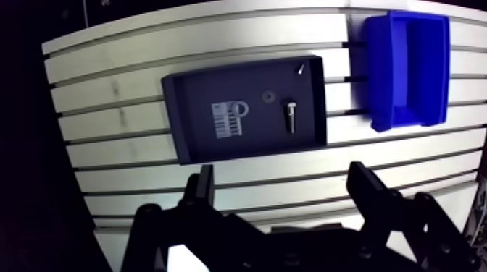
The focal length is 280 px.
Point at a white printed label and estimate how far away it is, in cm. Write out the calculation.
Pixel: (229, 111)
Opposite edges: (229, 101), (234, 135)
Span in pixels = √((234 - 229)² + (135 - 101)²) = 34 px
True span ≈ 4.8 cm
Distance = focal length · true span / span in pixels = 280 · 4.8 / 34 = 39.5 cm
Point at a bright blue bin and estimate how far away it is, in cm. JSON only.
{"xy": [408, 35], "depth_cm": 33.8}
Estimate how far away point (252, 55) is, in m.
0.362
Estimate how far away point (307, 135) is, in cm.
39.3
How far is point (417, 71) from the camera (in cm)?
35.0
